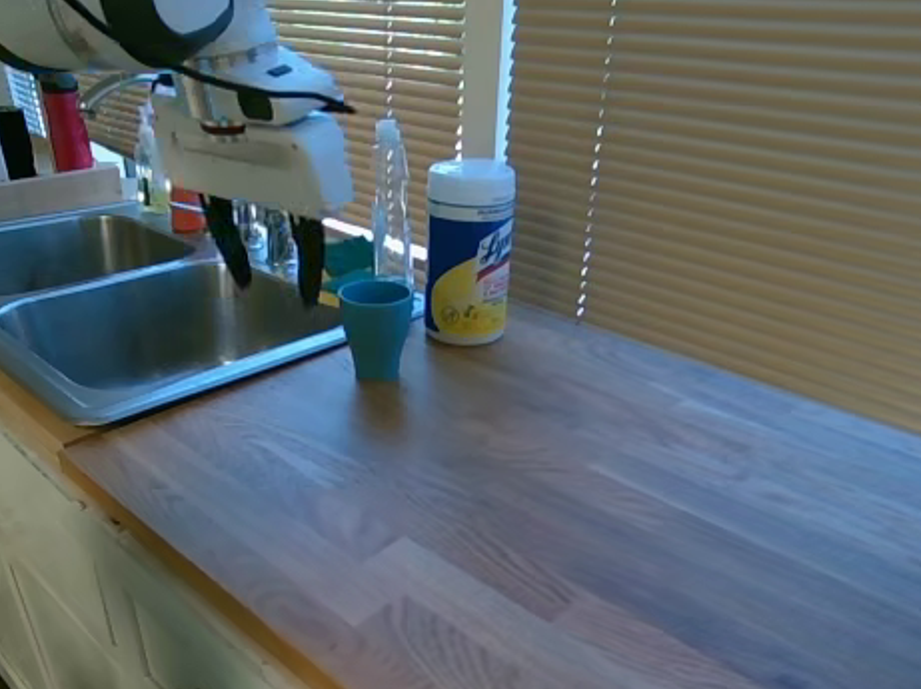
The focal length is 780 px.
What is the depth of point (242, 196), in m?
0.667
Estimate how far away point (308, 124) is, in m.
0.591
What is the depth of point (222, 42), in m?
0.566
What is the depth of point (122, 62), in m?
0.508
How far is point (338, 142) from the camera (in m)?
0.607
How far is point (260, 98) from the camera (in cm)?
57.2
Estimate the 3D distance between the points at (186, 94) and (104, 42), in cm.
10.9
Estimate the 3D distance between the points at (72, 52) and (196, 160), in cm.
16.5
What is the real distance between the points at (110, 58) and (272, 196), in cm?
16.6
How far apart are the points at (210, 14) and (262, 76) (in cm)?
7.0
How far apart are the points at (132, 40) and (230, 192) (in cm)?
18.9
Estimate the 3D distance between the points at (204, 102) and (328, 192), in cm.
11.3
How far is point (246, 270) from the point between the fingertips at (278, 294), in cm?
4.3
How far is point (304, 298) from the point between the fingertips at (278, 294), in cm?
4.8
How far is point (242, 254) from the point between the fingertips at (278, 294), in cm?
5.1
